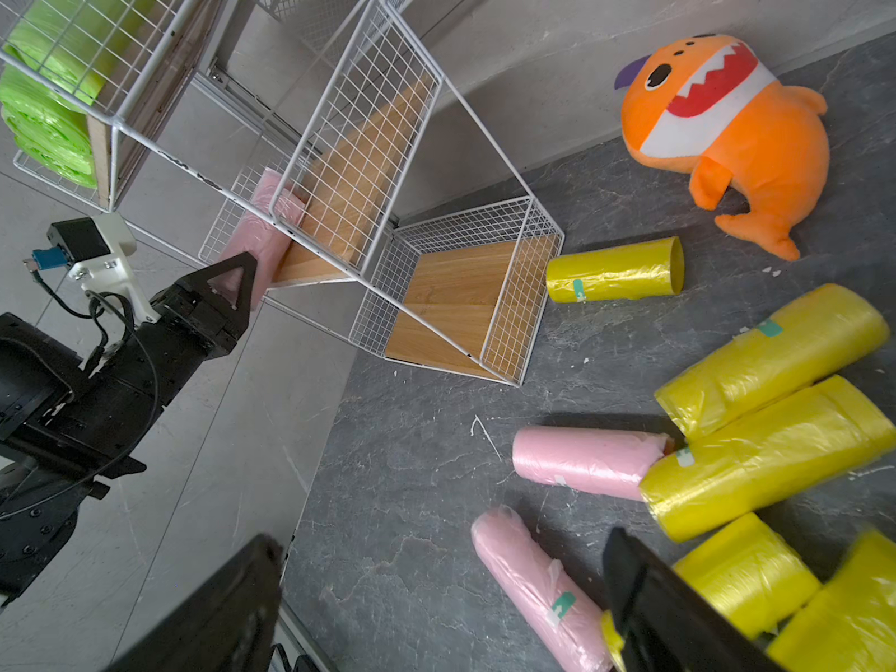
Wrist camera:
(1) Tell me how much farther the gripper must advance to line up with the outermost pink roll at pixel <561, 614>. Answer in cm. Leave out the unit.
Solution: 11.1
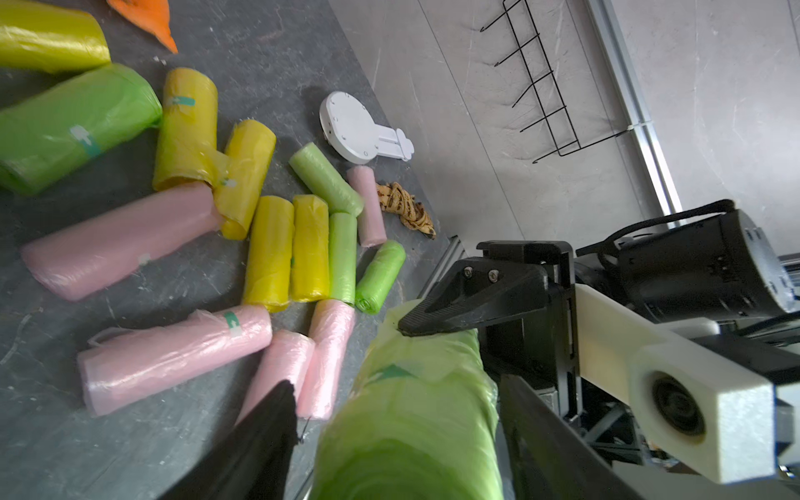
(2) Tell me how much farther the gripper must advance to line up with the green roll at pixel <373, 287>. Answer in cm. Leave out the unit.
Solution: 31.2
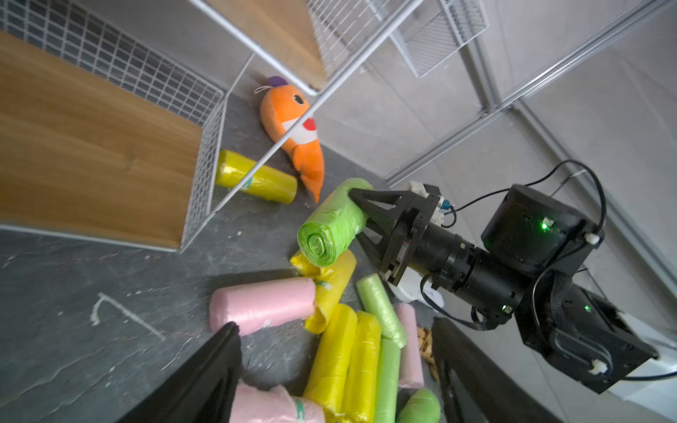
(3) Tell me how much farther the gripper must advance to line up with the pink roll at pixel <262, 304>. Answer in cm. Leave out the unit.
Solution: 13.4
